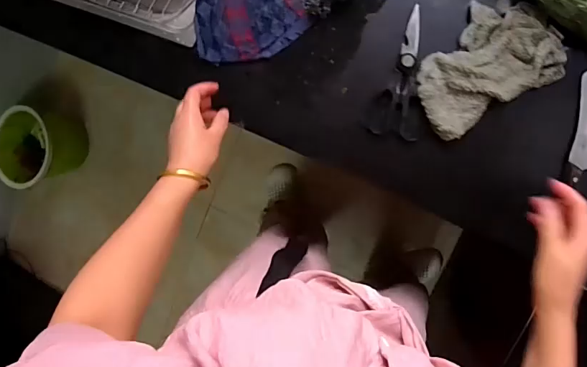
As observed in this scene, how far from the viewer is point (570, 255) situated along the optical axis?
377 mm

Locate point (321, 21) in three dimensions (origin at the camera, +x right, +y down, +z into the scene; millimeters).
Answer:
(38, -230, 595)

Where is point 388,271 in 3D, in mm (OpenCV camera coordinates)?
(282, 262, 1277)

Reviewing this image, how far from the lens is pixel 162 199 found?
1.496ft

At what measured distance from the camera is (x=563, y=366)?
35.4 cm

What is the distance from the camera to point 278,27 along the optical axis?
59.6 centimetres

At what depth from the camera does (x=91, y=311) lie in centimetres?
34.2

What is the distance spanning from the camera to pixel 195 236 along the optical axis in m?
1.387

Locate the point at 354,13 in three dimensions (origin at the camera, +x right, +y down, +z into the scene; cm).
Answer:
(8.4, -24.0, 58.6)

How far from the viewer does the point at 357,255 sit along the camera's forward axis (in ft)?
4.289

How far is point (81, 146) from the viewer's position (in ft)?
4.520

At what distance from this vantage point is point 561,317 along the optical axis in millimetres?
368

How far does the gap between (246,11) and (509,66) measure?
0.376 metres

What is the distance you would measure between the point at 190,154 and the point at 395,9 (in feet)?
1.132
